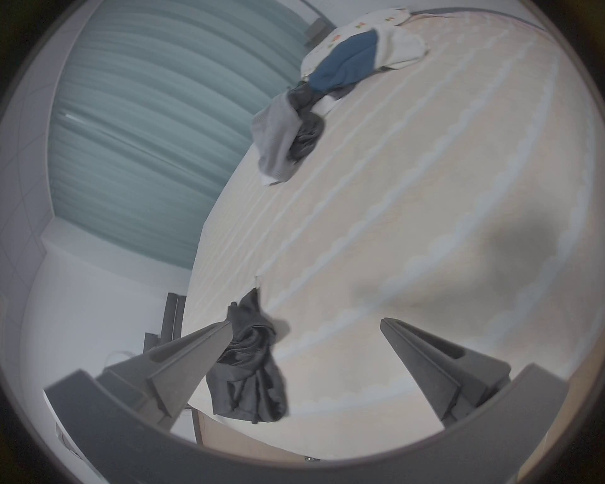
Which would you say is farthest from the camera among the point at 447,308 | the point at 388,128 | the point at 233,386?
the point at 233,386

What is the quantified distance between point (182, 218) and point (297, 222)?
1999mm

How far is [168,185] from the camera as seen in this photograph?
4.377 feet

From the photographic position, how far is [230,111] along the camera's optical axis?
3.477 ft

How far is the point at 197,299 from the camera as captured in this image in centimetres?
67.8

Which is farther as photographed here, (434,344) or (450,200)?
(450,200)

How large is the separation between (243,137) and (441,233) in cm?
160.1

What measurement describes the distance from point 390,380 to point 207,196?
192.8 cm

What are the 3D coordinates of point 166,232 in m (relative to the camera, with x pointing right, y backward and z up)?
(-1.746, -1.716, 0.132)

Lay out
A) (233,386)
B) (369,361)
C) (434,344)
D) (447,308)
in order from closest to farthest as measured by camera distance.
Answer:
(434,344) → (447,308) → (369,361) → (233,386)

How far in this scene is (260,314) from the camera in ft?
0.858

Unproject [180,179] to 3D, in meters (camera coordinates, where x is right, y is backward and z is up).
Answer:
(-1.227, -1.339, 0.627)

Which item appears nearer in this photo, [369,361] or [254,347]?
[369,361]

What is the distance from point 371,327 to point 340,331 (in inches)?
1.38

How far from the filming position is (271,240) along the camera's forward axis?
31.5cm

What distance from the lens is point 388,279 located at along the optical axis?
0.136 metres

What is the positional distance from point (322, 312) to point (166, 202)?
6.755 ft

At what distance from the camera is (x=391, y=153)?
17.3cm

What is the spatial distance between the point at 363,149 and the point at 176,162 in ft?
5.716

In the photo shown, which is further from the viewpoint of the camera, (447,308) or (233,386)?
(233,386)

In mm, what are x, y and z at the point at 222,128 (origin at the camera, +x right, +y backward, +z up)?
(-686, -1141, 978)

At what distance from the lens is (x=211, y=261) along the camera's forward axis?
0.665 metres

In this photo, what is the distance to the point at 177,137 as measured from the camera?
106.1cm
